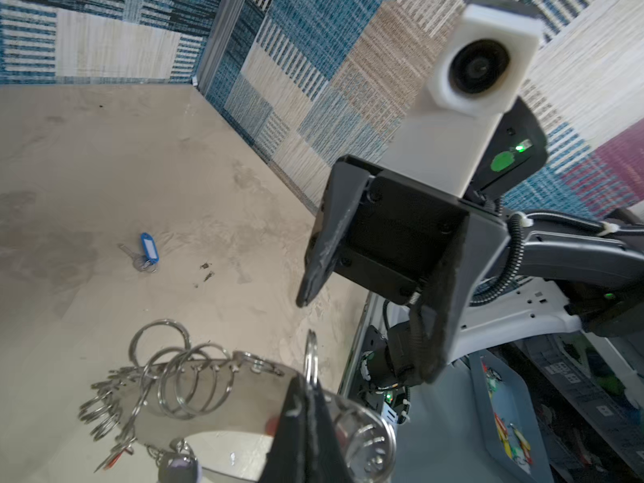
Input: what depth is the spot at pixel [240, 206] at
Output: 580 mm
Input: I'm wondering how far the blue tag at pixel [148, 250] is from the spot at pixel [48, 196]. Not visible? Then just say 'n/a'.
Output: 142 mm
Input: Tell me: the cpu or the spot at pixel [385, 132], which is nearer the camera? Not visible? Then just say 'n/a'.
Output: n/a
